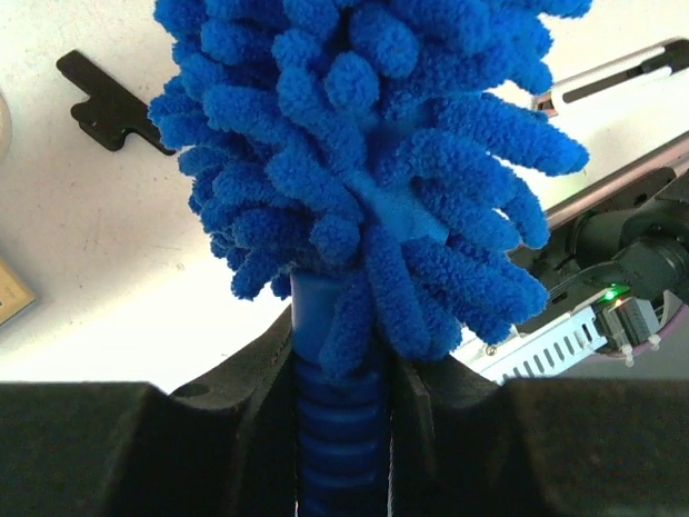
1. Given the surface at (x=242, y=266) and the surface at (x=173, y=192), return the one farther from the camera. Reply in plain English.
The surface at (x=173, y=192) lies farther out.
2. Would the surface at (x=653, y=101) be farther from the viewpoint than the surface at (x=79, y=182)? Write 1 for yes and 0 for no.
1
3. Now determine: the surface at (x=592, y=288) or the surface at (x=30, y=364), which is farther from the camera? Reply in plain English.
The surface at (x=592, y=288) is deeper.
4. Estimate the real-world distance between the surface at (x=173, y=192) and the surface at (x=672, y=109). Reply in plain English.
About 17.7 inches apart.
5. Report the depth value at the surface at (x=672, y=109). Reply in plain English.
The depth is 15.7 inches.
